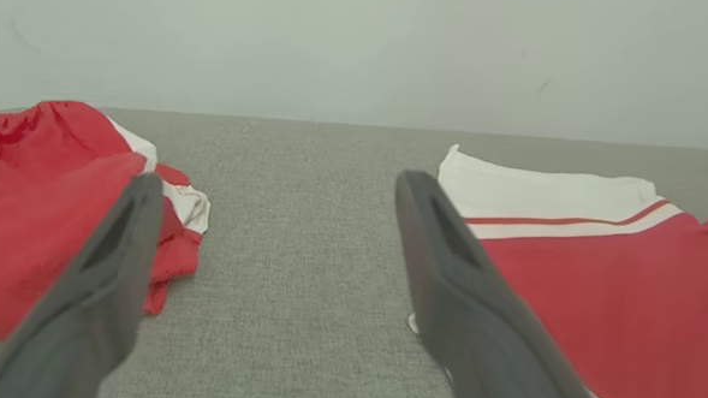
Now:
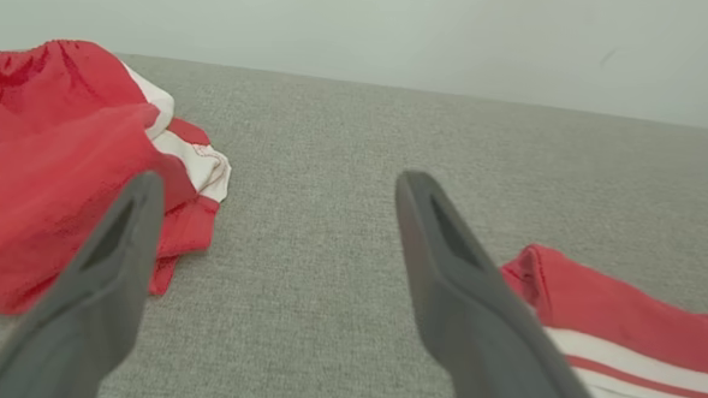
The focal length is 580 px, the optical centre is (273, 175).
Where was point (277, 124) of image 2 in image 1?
[246, 164]
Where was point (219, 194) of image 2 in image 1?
[201, 226]
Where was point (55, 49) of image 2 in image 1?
[47, 109]
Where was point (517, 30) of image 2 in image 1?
[457, 67]
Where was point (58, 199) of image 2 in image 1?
[68, 235]
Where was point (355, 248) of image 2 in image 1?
[319, 264]
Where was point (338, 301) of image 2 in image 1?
[307, 308]
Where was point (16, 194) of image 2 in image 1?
[31, 234]
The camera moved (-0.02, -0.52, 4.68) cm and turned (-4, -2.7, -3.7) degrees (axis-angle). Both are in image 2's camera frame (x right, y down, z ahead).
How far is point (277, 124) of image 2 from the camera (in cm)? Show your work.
In image 1: (246, 164)
Lens distortion: small
Without the rotation = (246, 164) rotated by (4, 2.7, 3.7) degrees = (275, 123)
Shift in x = 275 − 277 = -2 px, too small to triangulate
Estimated depth ≈ 35.7 cm
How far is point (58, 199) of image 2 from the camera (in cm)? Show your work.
In image 1: (68, 235)
Lens distortion: small
Without the rotation = (68, 235) rotated by (4, 2.7, 3.7) degrees = (97, 182)
Shift in x = 97 − 58 = 39 px
Pixels from centre = 97 − 273 = -176 px
Depth = (focal length × move right − pixels from centre × move ahead) ÷ shift = (580 × (-0.02) − (-176) × 4.68) ÷ 39 = (-11.6 − (-823.68)) ÷ 39 = 812.08 ÷ 39 = 20.8 cm
